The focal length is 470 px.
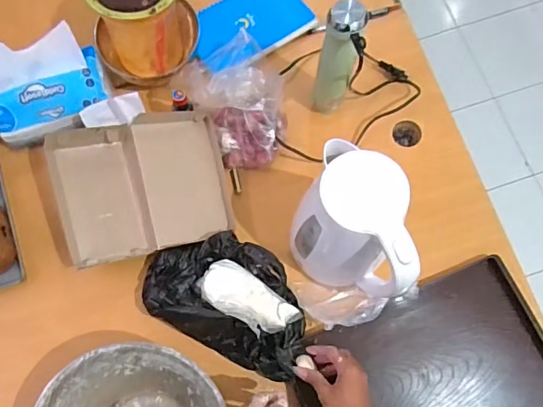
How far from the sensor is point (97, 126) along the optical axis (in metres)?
0.728

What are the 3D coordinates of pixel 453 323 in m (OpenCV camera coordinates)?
(0.269, 0.181, 0.690)

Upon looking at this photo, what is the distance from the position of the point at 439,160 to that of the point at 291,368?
411 mm

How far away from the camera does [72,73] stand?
725mm

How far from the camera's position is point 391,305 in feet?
2.278

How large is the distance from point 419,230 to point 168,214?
0.397m

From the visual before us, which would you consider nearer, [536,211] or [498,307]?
[498,307]

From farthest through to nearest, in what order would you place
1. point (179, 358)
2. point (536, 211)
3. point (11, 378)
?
point (536, 211)
point (11, 378)
point (179, 358)

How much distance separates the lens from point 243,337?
65.1cm

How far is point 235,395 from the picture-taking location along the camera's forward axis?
0.664 meters

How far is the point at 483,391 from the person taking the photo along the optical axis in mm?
661

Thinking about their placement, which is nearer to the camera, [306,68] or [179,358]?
[179,358]

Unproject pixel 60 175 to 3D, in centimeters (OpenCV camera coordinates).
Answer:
(-31.4, -3.8, 69.2)

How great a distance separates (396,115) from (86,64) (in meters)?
0.502

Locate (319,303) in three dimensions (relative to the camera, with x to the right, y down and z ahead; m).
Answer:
(0.070, 0.153, 0.688)

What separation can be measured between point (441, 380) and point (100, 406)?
498mm

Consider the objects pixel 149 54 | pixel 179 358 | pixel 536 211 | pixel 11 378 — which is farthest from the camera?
pixel 536 211

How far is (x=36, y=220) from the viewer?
74.3cm

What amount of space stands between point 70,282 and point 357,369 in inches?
17.92

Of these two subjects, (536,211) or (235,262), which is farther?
(536,211)

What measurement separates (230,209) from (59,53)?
0.349 m

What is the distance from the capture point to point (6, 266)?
0.695 meters

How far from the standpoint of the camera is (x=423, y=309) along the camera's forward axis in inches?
27.46
